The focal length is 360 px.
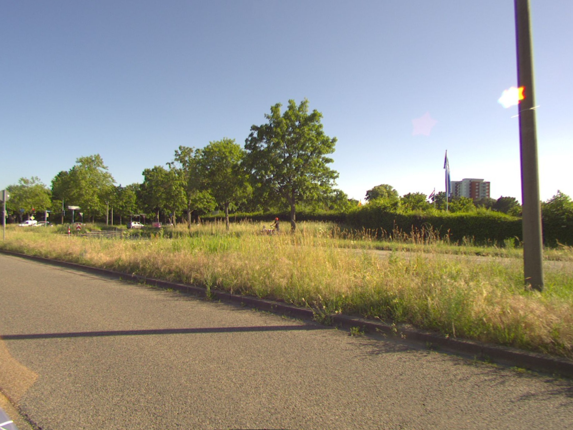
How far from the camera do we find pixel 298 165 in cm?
3334

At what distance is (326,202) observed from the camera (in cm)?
3285

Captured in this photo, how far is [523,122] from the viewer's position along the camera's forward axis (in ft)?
19.5

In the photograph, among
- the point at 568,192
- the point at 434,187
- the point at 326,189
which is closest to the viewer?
the point at 568,192

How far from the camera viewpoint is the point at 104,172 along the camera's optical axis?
6339cm

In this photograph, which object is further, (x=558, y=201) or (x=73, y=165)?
(x=73, y=165)

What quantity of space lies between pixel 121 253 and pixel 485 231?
22.8m

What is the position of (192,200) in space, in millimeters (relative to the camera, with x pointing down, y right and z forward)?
(-1798, -12264, 45873)

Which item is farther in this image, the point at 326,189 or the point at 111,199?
the point at 111,199

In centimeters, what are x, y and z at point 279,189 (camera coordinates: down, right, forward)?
(-238, -78, 3479)

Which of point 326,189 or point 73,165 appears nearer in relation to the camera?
point 326,189

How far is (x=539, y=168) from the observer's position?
19.0 feet

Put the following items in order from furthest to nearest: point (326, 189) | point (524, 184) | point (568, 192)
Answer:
point (326, 189) → point (568, 192) → point (524, 184)

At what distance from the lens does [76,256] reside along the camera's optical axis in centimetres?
1129

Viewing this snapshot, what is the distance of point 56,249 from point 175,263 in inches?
280

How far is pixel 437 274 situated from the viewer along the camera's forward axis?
6.84 metres

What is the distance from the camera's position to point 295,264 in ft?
23.3

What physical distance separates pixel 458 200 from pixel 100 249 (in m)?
44.7

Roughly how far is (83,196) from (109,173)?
26.4 ft

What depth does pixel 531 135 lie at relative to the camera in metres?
5.79

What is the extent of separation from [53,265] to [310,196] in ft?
77.8

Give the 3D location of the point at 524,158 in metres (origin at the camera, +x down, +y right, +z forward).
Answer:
(-0.87, 3.72, 5.89)

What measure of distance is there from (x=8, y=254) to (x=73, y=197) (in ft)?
183
